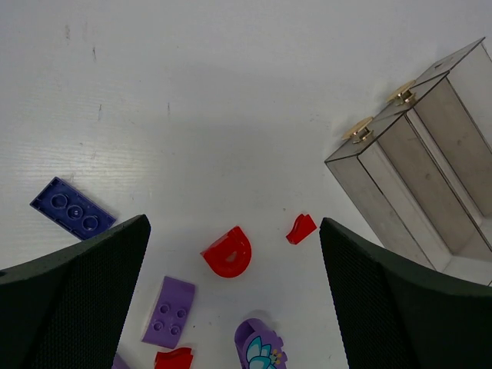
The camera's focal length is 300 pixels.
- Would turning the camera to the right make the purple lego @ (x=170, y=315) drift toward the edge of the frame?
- Yes
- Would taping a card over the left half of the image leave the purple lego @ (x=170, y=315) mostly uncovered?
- No
